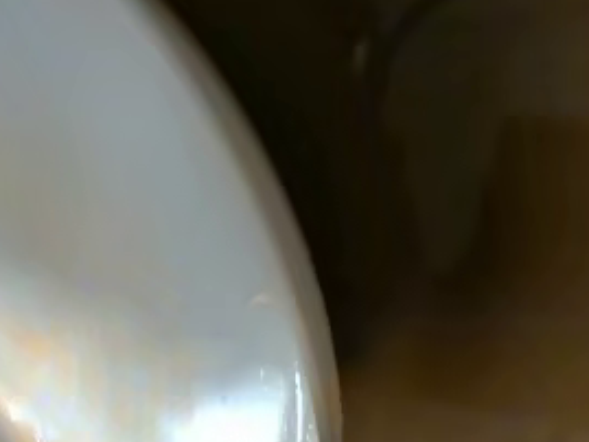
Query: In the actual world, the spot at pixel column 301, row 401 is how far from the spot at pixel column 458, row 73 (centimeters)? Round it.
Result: 6 cm
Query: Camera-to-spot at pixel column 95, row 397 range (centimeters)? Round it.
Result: 13 cm
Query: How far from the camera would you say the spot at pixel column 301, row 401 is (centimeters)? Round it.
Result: 11 cm
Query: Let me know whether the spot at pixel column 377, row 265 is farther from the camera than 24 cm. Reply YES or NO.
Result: NO
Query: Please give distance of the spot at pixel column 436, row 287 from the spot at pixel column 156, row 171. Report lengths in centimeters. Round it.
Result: 5 cm
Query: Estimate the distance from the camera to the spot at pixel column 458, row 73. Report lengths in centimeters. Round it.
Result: 9 cm
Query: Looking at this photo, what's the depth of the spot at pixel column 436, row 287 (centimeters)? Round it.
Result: 11 cm
